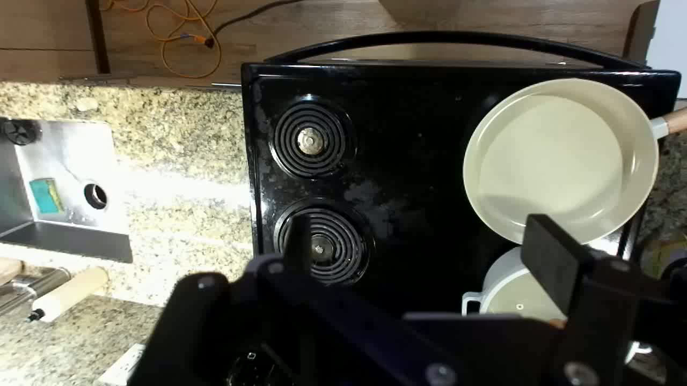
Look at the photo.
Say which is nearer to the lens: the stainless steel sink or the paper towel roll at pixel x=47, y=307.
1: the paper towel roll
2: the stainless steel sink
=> 1: the paper towel roll
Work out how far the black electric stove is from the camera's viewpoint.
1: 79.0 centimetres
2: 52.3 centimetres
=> 1: 79.0 centimetres
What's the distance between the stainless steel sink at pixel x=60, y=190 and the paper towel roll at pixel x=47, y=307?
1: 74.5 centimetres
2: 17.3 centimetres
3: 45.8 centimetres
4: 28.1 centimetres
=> 3: 45.8 centimetres
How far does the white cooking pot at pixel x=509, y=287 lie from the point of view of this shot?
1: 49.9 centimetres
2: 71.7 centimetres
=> 2: 71.7 centimetres
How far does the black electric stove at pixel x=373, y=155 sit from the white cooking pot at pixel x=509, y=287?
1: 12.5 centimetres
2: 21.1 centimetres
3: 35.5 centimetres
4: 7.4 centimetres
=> 3: 35.5 centimetres
